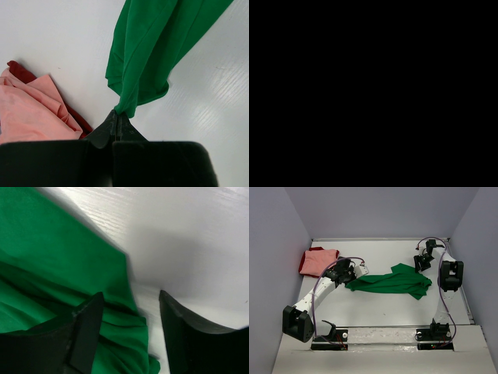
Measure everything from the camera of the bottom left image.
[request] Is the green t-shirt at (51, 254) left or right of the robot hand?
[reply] left
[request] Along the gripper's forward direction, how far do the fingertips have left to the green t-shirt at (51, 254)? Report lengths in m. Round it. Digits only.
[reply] 0.02
